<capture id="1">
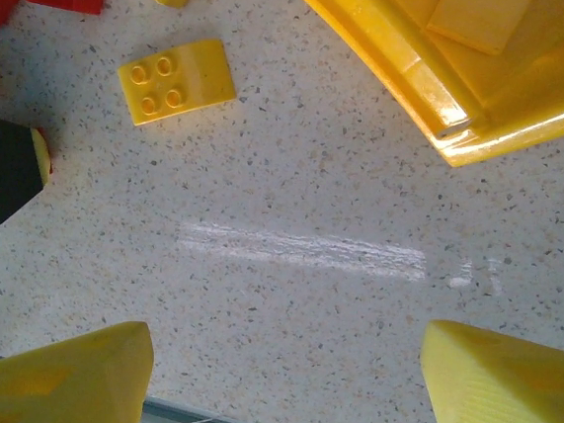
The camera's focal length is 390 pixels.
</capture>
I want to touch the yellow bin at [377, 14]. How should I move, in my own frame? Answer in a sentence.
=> The TCP reaches the yellow bin at [377, 14] after a tool-frame translation of 34 millimetres right, 69 millimetres up and 89 millimetres forward.
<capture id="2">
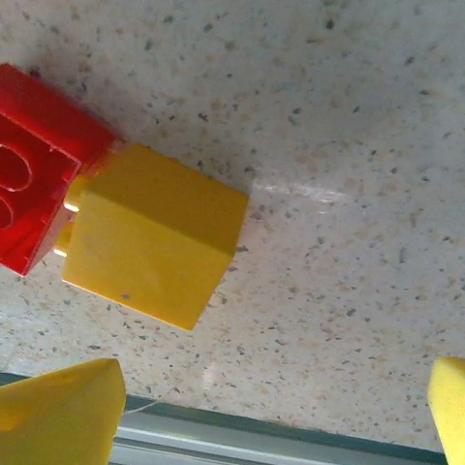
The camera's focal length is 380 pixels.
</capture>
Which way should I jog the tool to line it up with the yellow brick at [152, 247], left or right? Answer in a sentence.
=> For alignment with the yellow brick at [152, 247], the direction of travel is left.
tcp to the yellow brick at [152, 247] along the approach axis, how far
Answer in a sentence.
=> The approach-axis offset between the TCP and the yellow brick at [152, 247] is 14 millimetres.
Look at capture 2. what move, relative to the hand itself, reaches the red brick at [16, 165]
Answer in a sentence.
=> Using the gripper's own axes, the move from the fingertips to the red brick at [16, 165] is 66 millimetres left, 46 millimetres up and 25 millimetres forward.
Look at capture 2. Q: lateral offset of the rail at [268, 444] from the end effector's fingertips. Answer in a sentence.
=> The left/right gap between the gripper fingers and the rail at [268, 444] measures 2 millimetres left.
